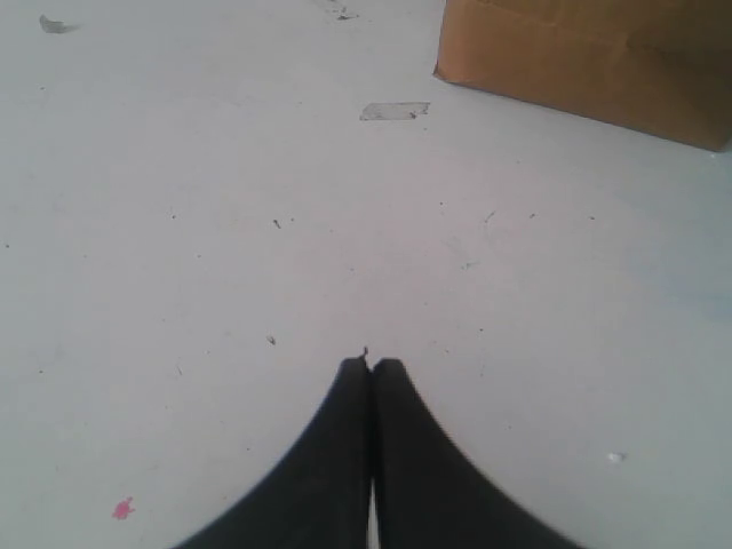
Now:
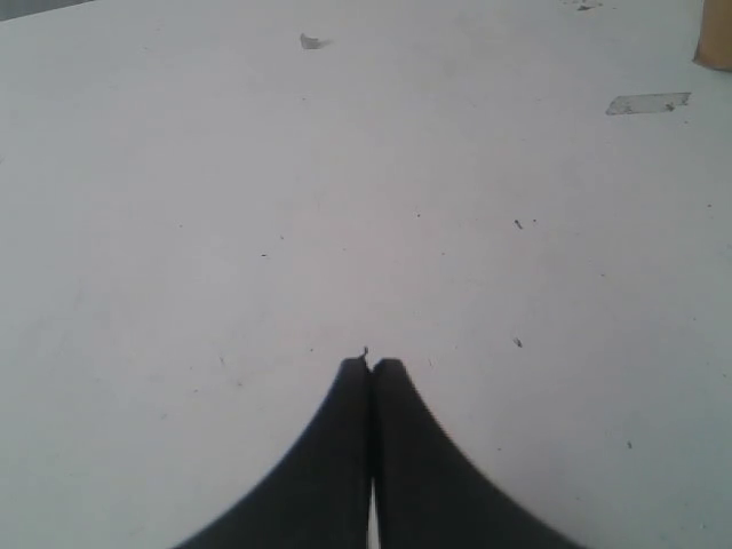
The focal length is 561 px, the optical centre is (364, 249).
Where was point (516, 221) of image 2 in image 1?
[274, 220]
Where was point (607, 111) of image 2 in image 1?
[361, 117]
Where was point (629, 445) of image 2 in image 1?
hidden
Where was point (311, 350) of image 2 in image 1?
[39, 373]
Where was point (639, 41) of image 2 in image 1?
[390, 54]
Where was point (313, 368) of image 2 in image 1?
[41, 393]
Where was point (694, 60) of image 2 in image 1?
[434, 73]
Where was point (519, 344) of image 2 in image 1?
[272, 341]
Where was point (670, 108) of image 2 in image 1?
[413, 116]
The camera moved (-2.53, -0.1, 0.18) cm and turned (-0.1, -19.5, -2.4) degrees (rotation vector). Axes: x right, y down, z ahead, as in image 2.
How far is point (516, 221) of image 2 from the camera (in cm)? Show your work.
Same point in image 1: (274, 220)
Lens distortion: small
With the camera's turn undone = (274, 220) rotated by (0.1, 19.5, 2.4) degrees = (468, 219)
Parallax in x = 468 - 516 = -48 px
Pixels from centre = 468 - 364 = 104 px
Depth = (focal length * move right - pixels from centre * move ahead) / parallax = (561 * (-2.53) - 104 * 0.18) / (-48) = (-1419.33 - 18.72) / (-48) = -1438.05 / (-48) = 30.0 cm
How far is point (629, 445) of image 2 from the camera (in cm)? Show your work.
Same point in image 1: hidden, so can't triangulate
Estimated depth ~ 21.7 cm
